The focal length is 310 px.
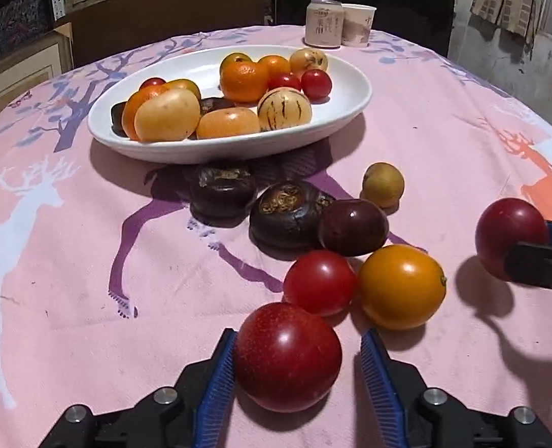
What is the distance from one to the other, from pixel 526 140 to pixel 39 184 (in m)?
0.517

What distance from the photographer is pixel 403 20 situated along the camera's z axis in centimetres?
124.1

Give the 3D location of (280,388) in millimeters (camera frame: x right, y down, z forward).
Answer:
(1, 53, 91)

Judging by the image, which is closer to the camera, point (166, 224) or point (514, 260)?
point (514, 260)

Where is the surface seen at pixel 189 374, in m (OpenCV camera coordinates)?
(-0.028, 0.046, 0.087)

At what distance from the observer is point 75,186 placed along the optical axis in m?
0.209

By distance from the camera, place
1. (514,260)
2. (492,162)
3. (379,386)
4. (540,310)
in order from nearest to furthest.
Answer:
(379,386) → (514,260) → (540,310) → (492,162)

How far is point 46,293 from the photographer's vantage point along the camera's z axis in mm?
141

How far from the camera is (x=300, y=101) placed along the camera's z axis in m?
0.214

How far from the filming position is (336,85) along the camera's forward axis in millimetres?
294

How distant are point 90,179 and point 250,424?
210mm

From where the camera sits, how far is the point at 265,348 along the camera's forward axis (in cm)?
9.6

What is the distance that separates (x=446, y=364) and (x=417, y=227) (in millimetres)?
88

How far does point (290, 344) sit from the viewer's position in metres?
0.095

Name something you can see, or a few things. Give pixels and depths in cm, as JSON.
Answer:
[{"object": "tablecloth", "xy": [51, 307], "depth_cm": 13.6}]

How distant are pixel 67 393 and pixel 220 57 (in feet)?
1.229

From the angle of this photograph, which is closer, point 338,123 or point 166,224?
point 166,224

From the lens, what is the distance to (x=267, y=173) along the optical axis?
0.685 ft
